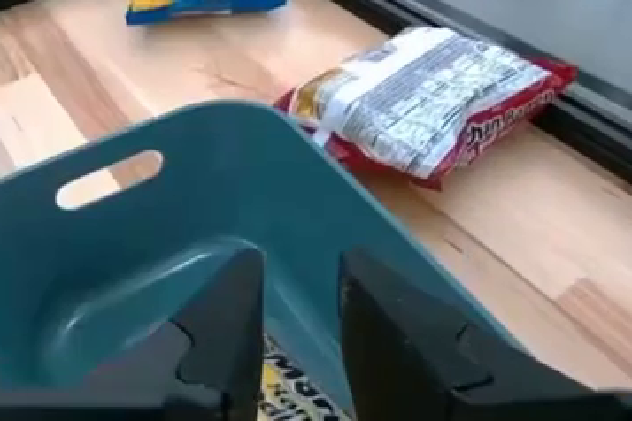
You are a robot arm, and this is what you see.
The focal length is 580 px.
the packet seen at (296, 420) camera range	191 millimetres
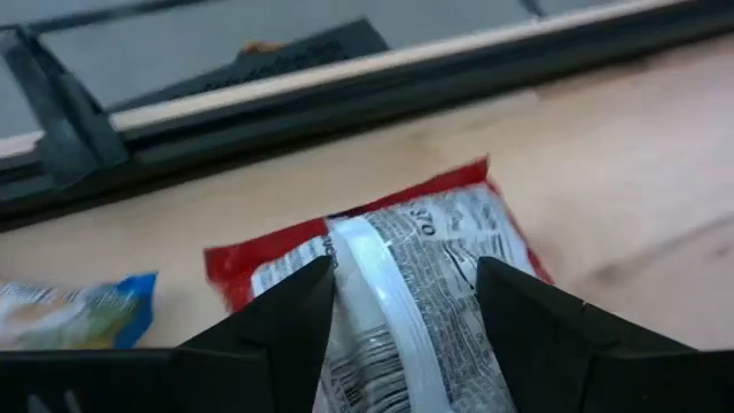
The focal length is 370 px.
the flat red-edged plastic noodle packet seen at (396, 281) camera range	104 millimetres
